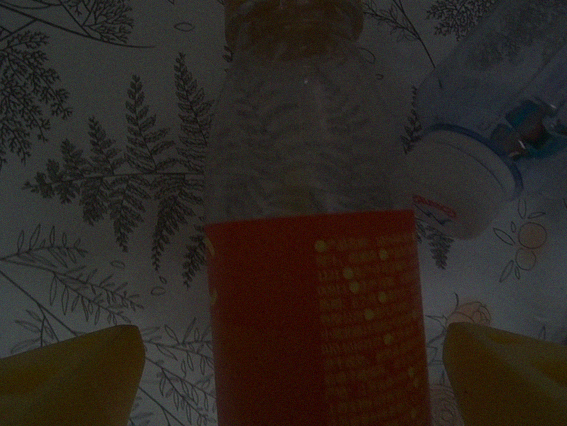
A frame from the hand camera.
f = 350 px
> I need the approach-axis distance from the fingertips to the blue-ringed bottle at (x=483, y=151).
Close to 2.3 cm.
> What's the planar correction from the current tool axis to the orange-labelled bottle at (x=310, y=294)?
Shift it 0.3 cm right and 2.7 cm up.
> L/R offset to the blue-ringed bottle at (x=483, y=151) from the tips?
About 5.2 cm right.
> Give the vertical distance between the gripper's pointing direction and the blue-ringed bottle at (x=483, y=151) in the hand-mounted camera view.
Nudge it 4.6 cm up.
